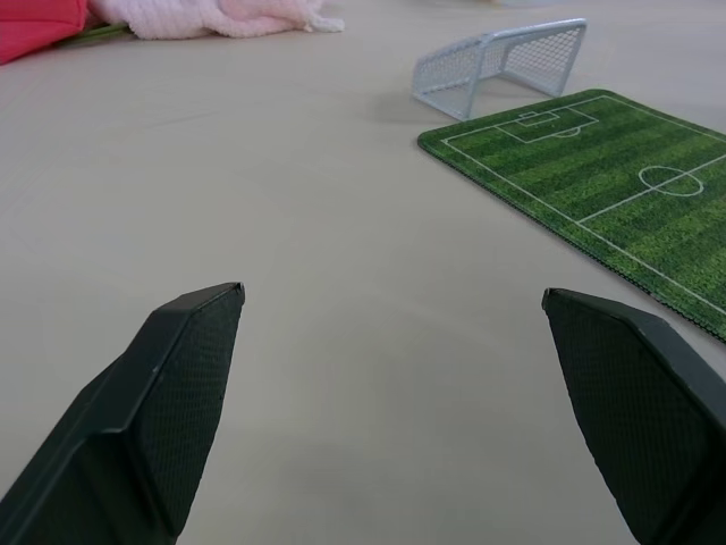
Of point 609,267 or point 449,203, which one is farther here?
point 449,203

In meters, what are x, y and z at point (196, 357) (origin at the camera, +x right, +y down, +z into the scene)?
(-0.028, 0.014, 0.074)

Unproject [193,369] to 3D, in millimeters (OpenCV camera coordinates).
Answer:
(-27, 15, 72)

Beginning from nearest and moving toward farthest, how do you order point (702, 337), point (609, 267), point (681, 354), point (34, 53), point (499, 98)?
1. point (681, 354)
2. point (702, 337)
3. point (609, 267)
4. point (499, 98)
5. point (34, 53)

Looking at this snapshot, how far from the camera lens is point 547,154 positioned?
27.8 centimetres

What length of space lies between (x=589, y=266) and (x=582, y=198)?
5.6 cm

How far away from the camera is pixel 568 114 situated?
328 mm

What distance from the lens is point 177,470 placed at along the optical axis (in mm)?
67

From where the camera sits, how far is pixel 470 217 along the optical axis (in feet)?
0.758

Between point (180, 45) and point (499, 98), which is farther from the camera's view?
point (180, 45)

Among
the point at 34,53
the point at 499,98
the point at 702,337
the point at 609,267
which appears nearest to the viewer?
the point at 702,337

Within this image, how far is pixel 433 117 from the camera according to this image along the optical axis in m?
0.323

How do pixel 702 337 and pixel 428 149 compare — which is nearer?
pixel 702 337

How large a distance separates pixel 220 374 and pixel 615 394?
0.071 m

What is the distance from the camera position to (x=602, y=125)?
1.029 feet

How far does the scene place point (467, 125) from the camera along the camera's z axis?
0.999 feet

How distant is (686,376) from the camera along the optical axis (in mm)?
62

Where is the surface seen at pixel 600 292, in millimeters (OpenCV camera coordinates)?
(102, 8, 190)

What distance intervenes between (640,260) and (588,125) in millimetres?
154

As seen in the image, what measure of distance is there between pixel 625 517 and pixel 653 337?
0.030 metres

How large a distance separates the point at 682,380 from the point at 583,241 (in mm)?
165

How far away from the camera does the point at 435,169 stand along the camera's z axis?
0.877 ft

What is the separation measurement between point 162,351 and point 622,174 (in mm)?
278
